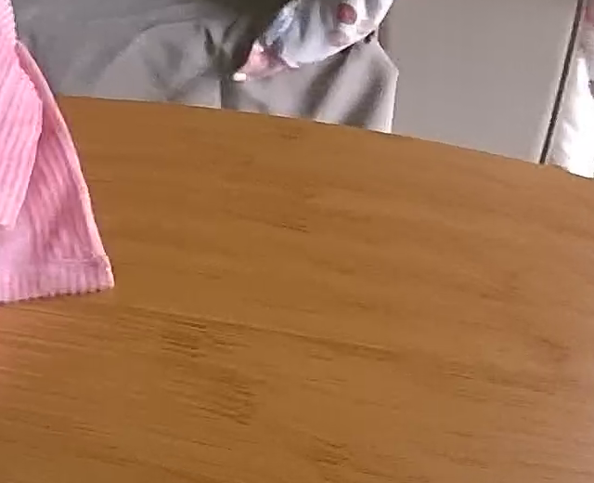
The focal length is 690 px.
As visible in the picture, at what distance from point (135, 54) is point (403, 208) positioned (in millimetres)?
657

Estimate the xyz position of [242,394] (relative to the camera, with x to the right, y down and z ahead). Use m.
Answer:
(-0.015, 0.043, 0.192)

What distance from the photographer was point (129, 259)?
0.792 ft

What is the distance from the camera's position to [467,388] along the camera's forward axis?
20.9cm

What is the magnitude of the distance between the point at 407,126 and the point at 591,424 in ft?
2.240

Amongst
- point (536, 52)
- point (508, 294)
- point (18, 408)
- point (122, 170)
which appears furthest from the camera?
point (536, 52)

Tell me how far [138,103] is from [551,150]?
0.639 meters

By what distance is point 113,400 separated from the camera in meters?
0.182

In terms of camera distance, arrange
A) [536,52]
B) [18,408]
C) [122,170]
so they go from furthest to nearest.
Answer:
[536,52]
[122,170]
[18,408]

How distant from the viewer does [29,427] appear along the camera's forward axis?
0.169m

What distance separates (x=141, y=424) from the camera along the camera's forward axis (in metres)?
0.177

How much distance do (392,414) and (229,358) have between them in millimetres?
51

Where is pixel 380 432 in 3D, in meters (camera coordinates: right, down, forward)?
(0.024, 0.052, 0.188)

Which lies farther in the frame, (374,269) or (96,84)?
(96,84)

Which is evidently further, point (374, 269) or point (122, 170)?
point (122, 170)

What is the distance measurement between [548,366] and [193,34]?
739 millimetres

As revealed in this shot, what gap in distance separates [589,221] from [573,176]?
0.163 feet

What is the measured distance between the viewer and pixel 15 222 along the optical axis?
0.204 m

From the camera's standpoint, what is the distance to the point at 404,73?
820 millimetres

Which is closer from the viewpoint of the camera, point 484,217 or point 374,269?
point 374,269

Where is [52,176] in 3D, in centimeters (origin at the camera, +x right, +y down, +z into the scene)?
(-8.4, -2.4, 23.0)

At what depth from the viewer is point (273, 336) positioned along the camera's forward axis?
21.6 centimetres

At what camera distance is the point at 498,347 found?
0.749 feet
